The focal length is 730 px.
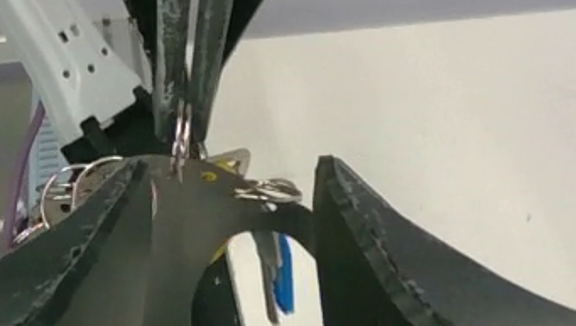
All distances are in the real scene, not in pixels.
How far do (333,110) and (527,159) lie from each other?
0.193 meters

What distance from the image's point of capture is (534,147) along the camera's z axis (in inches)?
29.01

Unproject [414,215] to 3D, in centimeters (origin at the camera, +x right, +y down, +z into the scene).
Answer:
(11.1, 4.5, 66.7)

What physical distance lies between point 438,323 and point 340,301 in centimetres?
4.3

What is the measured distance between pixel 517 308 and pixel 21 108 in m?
0.715

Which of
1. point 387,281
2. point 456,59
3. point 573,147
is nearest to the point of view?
point 387,281

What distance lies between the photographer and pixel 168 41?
186mm

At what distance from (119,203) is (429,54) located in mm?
747

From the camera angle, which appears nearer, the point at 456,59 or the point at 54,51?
the point at 54,51

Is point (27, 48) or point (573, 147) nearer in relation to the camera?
point (27, 48)

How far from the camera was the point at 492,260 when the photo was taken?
64.1 cm

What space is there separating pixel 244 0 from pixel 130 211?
121 mm

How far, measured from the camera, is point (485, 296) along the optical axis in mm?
83

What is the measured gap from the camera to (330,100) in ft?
2.504

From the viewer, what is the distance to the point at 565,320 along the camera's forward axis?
0.242ft

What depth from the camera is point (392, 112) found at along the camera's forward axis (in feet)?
2.480

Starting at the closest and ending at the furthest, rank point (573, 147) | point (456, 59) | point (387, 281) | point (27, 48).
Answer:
point (387, 281) < point (27, 48) < point (573, 147) < point (456, 59)

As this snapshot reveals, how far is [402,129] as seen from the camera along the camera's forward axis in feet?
2.433

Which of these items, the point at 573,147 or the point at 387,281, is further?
the point at 573,147

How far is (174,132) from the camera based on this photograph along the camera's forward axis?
0.626 ft

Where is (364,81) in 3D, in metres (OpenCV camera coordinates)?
(0.080, -0.088, 0.786)

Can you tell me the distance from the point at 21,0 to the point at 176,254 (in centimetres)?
36.1

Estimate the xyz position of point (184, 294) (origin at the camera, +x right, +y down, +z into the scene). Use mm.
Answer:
(-28, 35, 202)
